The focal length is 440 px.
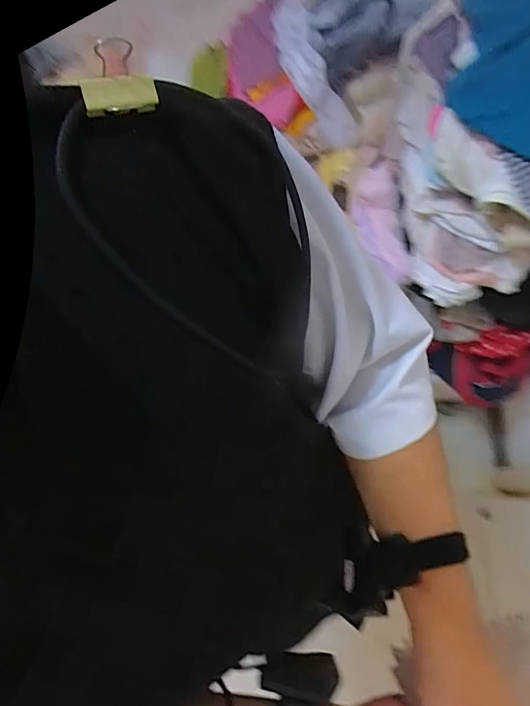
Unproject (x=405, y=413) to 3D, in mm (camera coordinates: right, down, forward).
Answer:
(112, 48, 349)

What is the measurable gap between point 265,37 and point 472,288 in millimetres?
995

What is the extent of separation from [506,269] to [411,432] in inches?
18.14

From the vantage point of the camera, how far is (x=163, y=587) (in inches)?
20.17

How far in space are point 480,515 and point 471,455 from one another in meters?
0.18

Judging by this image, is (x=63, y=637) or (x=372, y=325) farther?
(x=63, y=637)

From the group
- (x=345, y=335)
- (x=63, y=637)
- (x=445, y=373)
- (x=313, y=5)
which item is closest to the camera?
(x=345, y=335)

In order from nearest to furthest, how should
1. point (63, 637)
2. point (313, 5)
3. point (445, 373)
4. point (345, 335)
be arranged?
1. point (345, 335)
2. point (63, 637)
3. point (445, 373)
4. point (313, 5)

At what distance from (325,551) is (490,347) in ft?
1.95

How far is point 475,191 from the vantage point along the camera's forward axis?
584mm

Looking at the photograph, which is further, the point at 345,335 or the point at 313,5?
the point at 313,5

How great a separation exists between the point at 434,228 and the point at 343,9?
0.70 metres

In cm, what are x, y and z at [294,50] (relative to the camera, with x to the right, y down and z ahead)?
(7.9, -81.5, 118.5)

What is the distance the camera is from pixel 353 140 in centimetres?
116.1

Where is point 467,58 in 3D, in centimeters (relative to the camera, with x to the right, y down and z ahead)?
(25.6, -37.4, 56.0)

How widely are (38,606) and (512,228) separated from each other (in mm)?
750

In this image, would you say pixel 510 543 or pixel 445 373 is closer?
pixel 445 373

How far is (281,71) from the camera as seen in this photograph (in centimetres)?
118.7

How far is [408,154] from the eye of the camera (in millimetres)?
783

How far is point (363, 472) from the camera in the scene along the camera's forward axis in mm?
367

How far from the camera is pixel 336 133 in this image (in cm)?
119.7

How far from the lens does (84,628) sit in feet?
1.62

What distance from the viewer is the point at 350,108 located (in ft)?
3.83
